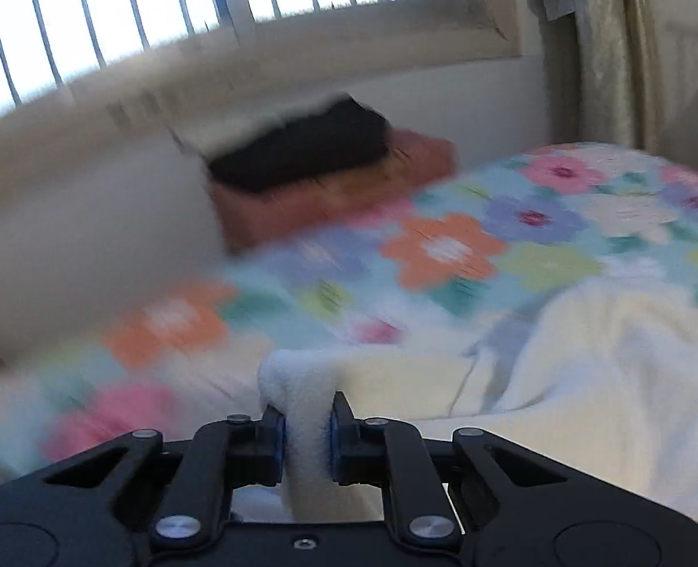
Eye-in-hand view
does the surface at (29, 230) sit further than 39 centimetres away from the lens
yes
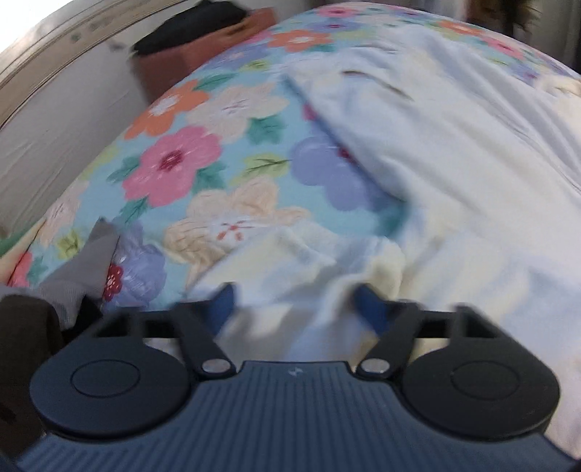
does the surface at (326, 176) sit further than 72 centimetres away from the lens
no
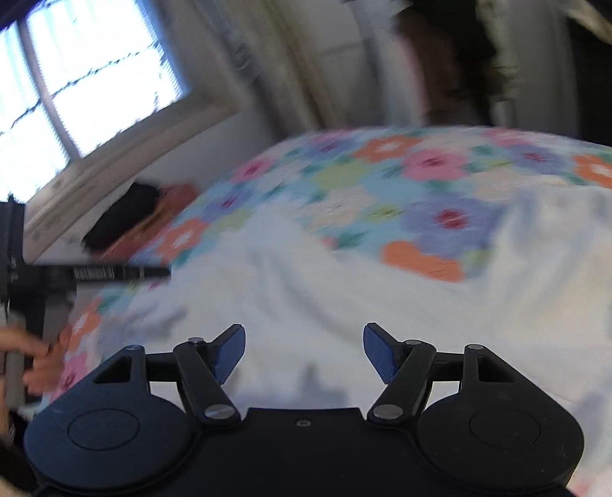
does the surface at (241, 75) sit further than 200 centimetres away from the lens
no
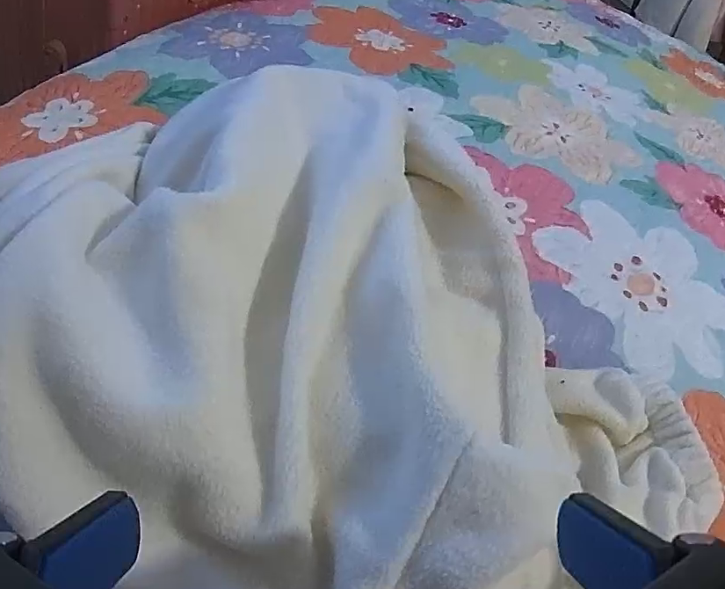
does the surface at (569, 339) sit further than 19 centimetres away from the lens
yes
